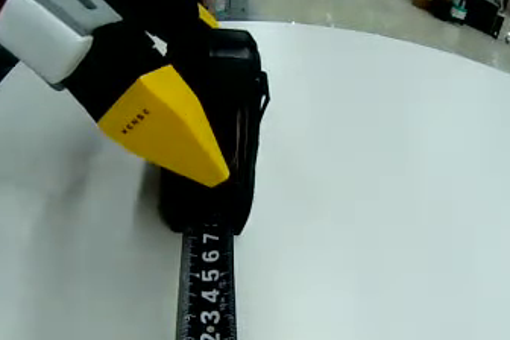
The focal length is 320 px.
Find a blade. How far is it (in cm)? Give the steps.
Location: (210, 283)
Endpoints: (178, 310), (236, 307)
Apparent span = sqrt((236 - 178)^2 + (310 - 307)^2) = 58 px
Physical span ≈ 2.3 cm
Distance from the camera = focal length * physical span / apparent span = 320 * 2.3 / 58 = 12.7 cm
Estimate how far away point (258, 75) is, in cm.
12.8
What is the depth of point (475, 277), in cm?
14.4
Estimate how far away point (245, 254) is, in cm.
16.0
